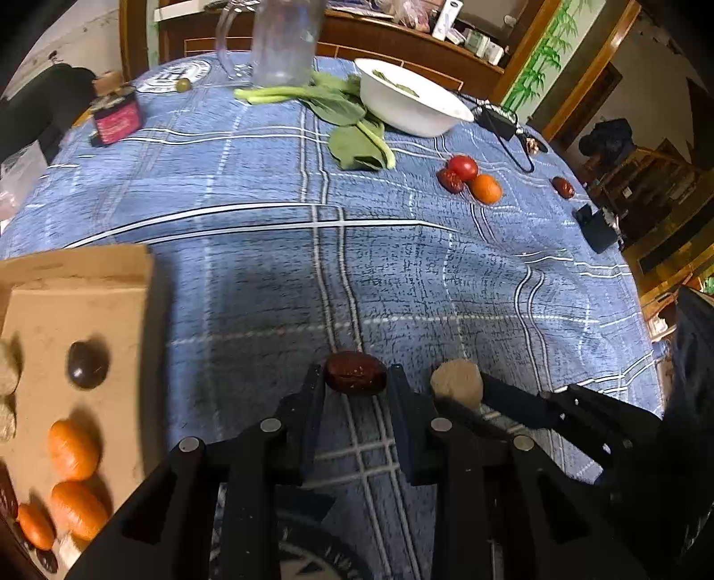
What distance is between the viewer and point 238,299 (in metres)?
0.145

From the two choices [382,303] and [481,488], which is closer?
[481,488]

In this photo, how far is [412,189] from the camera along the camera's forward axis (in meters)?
0.217

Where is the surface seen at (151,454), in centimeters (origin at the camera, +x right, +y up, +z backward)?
(-9.1, -6.9, -8.2)

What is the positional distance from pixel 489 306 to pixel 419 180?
12.7 centimetres

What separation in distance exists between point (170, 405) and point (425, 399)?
0.406ft

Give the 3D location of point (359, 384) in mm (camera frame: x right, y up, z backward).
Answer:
(2, -36, -113)

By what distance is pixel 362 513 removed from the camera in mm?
112

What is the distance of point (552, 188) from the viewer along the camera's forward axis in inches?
13.26

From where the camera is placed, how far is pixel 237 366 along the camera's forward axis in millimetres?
130

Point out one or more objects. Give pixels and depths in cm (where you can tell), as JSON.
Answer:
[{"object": "small green fruit", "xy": [183, 84]}, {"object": "orange fruit", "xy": [486, 188], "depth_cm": 23.5}, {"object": "black box", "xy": [596, 227]}, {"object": "cardboard box", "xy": [75, 321]}, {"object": "dark round fruit", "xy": [87, 364]}, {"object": "tomato", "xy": [463, 167], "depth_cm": 23.8}]

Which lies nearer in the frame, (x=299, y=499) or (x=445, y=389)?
(x=299, y=499)

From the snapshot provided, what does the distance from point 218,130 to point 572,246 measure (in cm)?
43.2

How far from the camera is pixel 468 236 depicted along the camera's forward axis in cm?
17.3

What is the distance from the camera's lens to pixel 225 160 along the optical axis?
18.8cm

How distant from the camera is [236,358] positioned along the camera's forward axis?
0.431 feet

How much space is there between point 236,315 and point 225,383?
0.124ft

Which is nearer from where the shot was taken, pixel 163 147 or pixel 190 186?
pixel 190 186
